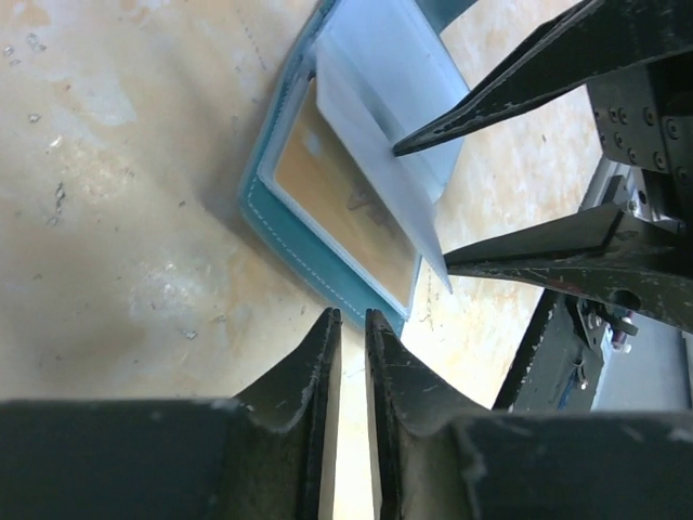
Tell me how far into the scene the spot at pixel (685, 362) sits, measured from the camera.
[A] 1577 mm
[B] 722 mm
B

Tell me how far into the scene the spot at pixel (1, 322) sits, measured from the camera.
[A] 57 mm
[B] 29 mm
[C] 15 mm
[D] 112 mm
D

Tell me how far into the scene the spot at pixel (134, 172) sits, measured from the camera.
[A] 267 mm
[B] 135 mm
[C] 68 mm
B

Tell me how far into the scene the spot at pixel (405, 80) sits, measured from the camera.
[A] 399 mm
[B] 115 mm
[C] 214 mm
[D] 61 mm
C

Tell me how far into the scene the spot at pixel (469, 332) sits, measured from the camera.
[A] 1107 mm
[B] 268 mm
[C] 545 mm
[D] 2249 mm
B

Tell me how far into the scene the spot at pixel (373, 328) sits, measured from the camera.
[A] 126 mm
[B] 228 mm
A

